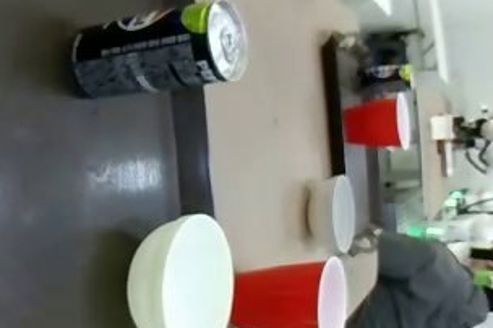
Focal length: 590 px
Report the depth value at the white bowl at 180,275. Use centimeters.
roughly 42.0 cm
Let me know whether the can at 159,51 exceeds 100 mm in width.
nope
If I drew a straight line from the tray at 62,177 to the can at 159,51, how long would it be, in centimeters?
roughly 11.5 cm
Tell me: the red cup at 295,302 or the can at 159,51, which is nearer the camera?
the can
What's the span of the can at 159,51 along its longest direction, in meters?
roughly 0.119 m
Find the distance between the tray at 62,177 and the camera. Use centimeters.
roughly 41.1 cm
